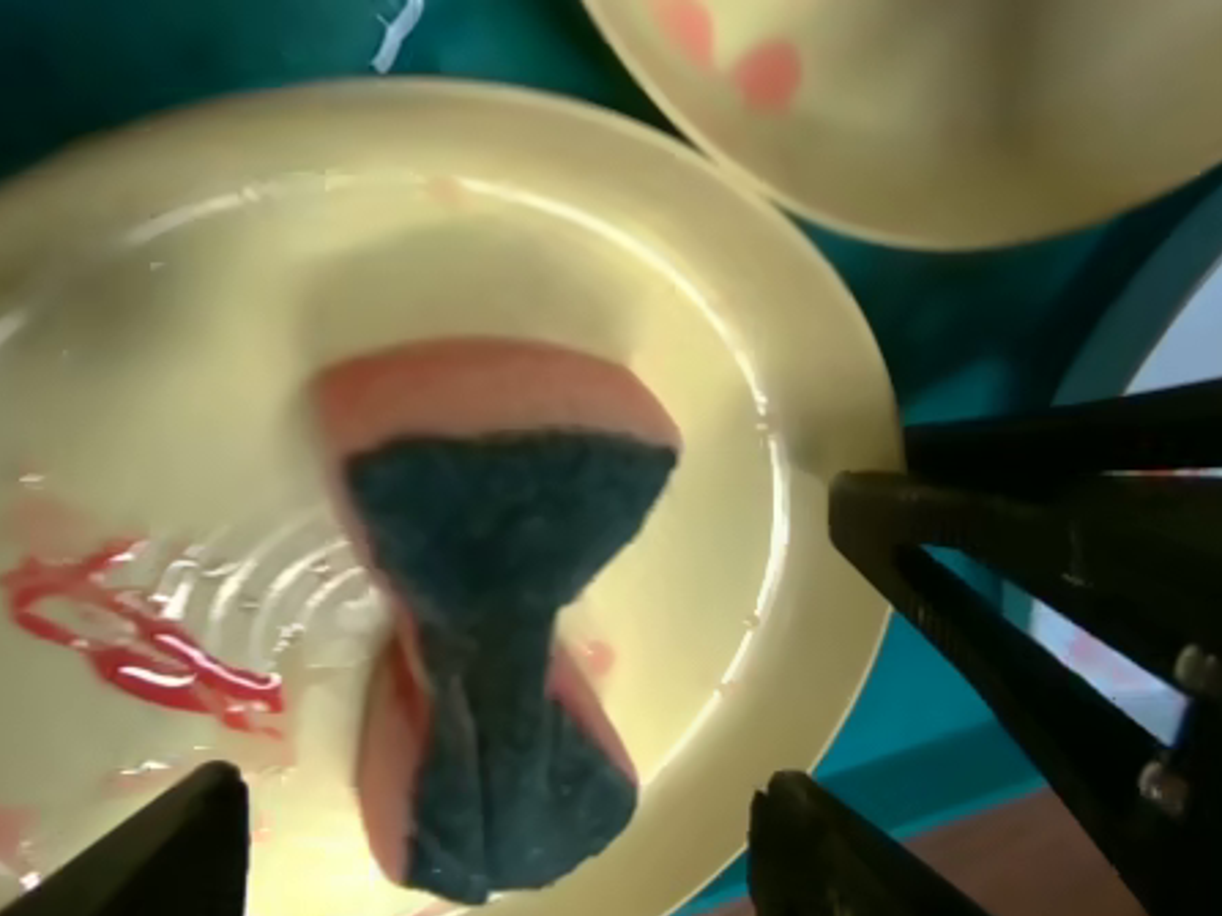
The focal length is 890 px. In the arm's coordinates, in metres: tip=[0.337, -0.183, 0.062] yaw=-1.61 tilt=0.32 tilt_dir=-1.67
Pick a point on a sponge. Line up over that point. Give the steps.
Sponge: pixel (487, 586)
Going straight down, the gripper lands at: (414, 617)
Error right in the picture ≈ 0.010 m
Error up in the picture ≈ 0.005 m
Picture right, in the arm's axes = (cos(yaw), sin(yaw)) = (cos(-1.61), sin(-1.61)) = (-0.039, -0.999)
Picture up, in the arm's axes = (-sin(yaw), cos(yaw)) = (0.999, -0.039)
Move = error right × picture right + error up × picture up = 0.010 × (-0.039, -0.999) + 0.005 × (0.999, -0.039) = (0.005, -0.010) m
Target = tip + move = (0.337, -0.183) + (0.005, -0.010) = (0.342, -0.193) m
Distance to move = √(0.005² + (-0.010)²) = 0.011 m
Lined up before moving (within 0.02 m)? 0.011 < 0.02, so yes
